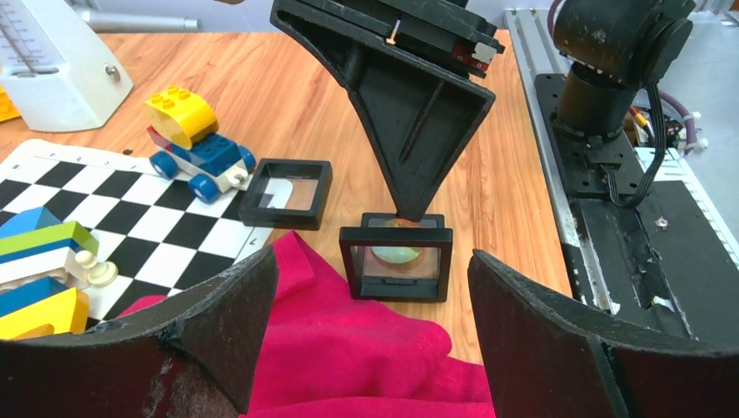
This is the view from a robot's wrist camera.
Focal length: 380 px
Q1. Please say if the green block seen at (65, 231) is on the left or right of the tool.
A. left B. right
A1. A

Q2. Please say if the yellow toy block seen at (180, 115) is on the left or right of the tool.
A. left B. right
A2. A

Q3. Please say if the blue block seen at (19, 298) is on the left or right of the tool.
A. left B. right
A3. A

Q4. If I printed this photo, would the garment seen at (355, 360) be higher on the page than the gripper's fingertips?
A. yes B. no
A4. B

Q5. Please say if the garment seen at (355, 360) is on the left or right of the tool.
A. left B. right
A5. A

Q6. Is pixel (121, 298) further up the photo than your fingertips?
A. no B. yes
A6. A

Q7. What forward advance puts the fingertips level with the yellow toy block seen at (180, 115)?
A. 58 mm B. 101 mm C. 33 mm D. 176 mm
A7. D

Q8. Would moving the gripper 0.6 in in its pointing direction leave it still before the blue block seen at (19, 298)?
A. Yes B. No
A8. A

